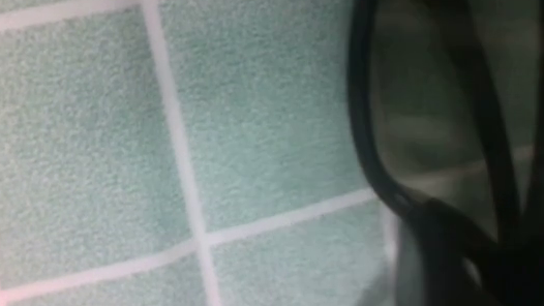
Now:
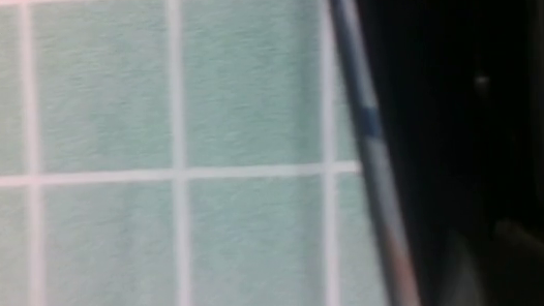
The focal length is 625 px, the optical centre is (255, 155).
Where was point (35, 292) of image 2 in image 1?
out of view
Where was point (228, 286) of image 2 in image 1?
out of view
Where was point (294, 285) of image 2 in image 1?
out of view
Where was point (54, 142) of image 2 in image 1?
out of view
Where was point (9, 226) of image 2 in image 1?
out of view
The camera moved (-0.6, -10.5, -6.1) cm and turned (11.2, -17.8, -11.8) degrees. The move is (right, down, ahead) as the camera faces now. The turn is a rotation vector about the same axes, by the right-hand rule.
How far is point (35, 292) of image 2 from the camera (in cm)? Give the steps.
Match in image 1: out of view, so can't triangulate
Estimated depth ~ 17.3 cm
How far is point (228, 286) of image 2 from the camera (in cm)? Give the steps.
Match in image 1: out of view, so can't triangulate
Estimated depth ~ 16.9 cm
